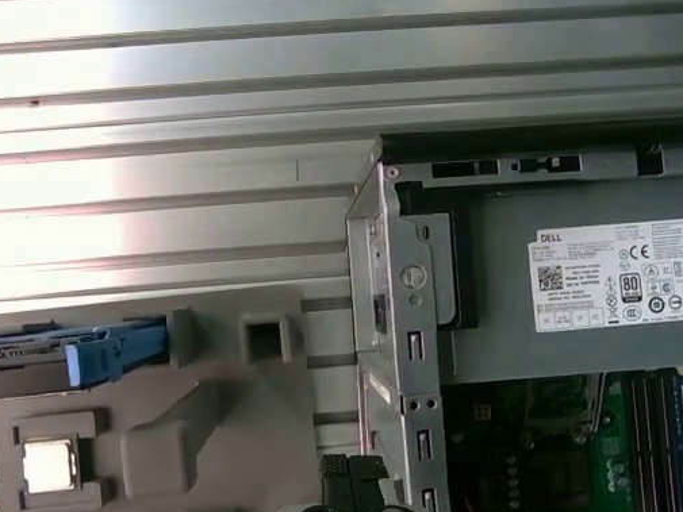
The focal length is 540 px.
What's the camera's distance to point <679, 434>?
14.2 inches
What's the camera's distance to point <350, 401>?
14.7 inches
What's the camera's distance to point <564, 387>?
13.9 inches
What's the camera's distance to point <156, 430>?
8.9 inches
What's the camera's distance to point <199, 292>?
14.5 inches
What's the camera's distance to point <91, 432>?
13.5 inches
